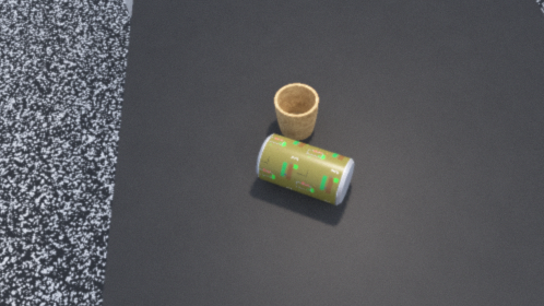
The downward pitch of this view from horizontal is 54 degrees.
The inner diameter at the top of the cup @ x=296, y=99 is 56 mm.
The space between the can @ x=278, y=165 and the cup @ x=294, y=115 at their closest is 25 mm.
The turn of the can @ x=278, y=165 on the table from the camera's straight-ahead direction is 62 degrees.
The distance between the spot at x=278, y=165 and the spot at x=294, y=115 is 84 mm.
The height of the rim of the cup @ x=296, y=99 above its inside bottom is 55 mm.
